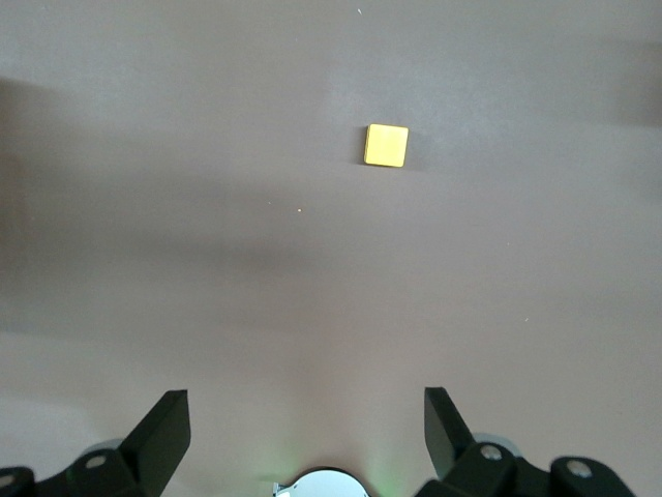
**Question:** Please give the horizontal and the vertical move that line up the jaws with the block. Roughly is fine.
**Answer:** It needs 8 cm right and 15 cm up.

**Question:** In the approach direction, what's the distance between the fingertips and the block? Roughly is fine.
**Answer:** 37 cm along the approach axis.

